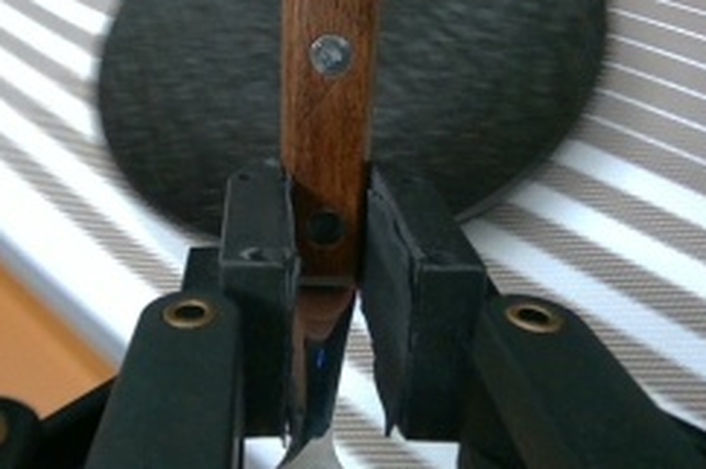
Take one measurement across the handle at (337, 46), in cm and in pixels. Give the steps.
True size: about 1.3 cm
Opposite edges: (280, 45), (373, 47)
Size in the image = sqrt((373 - 280)^2 + (47 - 45)^2) = 93 px
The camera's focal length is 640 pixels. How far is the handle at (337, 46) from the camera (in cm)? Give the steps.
Distance = focal length * true size / size in the image = 640 * 1.3 / 93 = 8.9 cm
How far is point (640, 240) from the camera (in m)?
0.208
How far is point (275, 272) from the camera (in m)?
0.072
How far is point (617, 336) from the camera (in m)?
0.195
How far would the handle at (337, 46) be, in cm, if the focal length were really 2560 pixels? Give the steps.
Distance = focal length * true size / size in the image = 2560 * 1.3 / 93 = 35.8 cm
